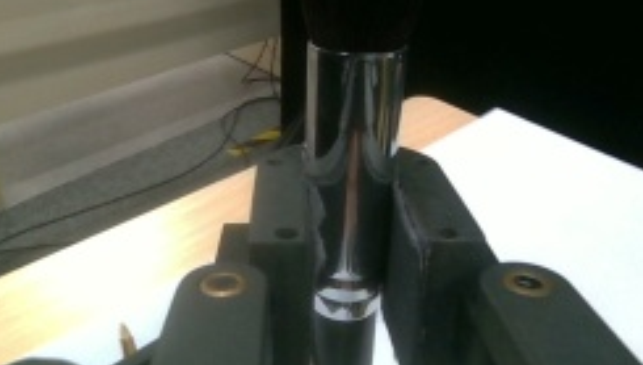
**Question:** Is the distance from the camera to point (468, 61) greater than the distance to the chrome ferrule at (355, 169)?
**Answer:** Yes

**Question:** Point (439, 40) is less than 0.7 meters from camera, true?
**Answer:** No

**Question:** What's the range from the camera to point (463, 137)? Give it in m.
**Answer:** 0.602

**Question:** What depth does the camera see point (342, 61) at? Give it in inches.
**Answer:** 3.2

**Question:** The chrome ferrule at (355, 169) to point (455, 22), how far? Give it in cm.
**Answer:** 125.4

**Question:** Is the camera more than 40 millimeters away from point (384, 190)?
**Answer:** Yes

